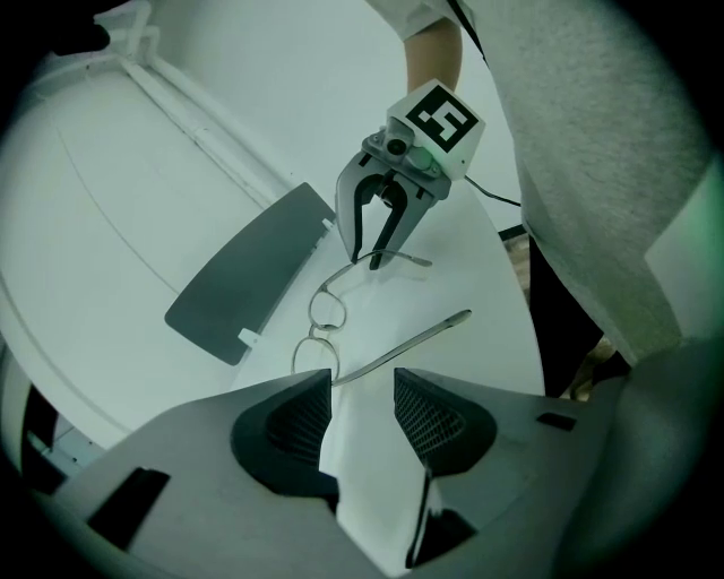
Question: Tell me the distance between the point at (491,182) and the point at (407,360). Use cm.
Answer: 100.9 cm

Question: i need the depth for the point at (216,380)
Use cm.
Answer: 41.3 cm

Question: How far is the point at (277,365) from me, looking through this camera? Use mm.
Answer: 287 mm

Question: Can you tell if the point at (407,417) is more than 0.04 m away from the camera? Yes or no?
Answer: Yes

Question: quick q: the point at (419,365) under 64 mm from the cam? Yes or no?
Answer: No

